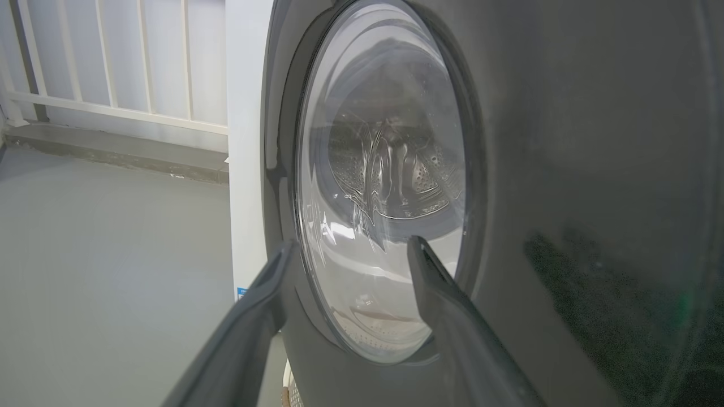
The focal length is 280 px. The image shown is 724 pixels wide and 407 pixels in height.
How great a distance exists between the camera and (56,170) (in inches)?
40.36

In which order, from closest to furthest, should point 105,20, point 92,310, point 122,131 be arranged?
point 92,310 → point 105,20 → point 122,131

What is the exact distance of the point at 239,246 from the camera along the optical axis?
0.490 metres

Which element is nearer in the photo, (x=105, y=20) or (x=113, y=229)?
(x=113, y=229)

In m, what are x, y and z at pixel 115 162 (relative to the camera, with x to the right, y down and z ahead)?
(-1.001, -0.130, 1.122)

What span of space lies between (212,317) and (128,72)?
1048 millimetres

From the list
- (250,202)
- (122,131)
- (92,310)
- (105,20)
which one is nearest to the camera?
(250,202)

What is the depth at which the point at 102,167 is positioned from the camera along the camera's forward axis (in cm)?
111.1

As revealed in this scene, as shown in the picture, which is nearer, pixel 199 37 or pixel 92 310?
pixel 92 310

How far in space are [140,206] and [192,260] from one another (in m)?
0.362

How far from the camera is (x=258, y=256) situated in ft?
1.632

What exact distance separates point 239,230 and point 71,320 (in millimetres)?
426

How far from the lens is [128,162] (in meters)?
1.124

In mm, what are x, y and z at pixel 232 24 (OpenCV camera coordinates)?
(-161, -214, 348)

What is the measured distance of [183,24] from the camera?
3.213 feet

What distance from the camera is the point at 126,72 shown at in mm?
1057

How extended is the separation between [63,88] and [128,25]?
0.424m

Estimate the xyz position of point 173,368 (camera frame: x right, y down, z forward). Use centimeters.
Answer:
(-33.8, 31.6, 49.3)

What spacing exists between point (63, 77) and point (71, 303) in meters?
1.040

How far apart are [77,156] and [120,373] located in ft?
3.608

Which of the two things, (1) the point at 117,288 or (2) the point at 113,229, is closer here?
(1) the point at 117,288

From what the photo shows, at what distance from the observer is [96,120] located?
1193 millimetres

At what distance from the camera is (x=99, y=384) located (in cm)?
44.2
